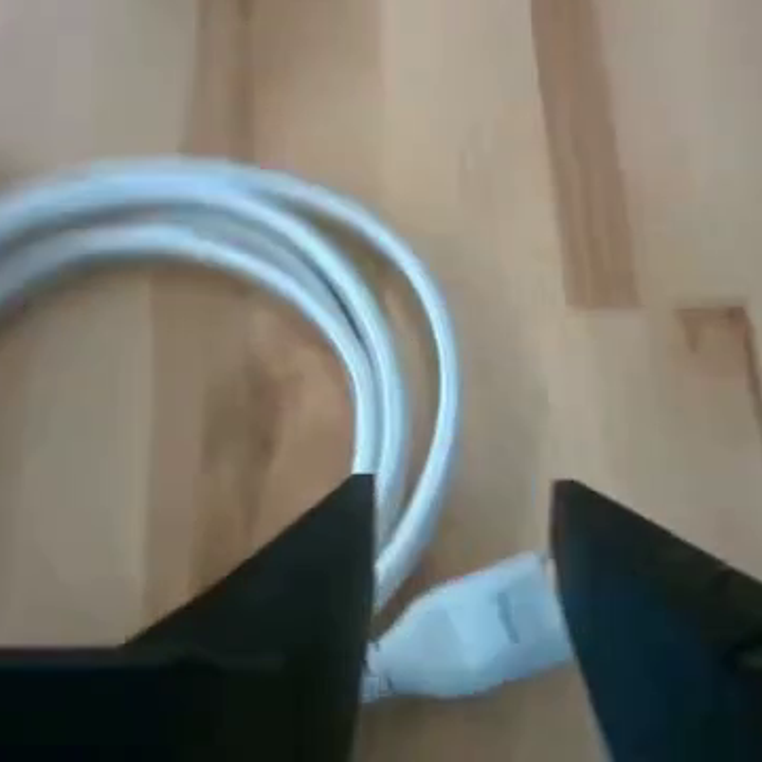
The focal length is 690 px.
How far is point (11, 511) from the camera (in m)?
0.162
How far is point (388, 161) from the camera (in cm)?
19.3
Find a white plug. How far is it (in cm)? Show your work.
Position in the image: (477, 636)
Endpoints: (440, 588), (475, 692)
Size in the image = √((475 - 440)² + (692 - 588)²) = 110 px
Physical size ≈ 2.1 cm
Distance = focal length × physical size / size in the image = 690 × 2.1 / 110 = 13.2 cm
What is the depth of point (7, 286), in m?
0.184
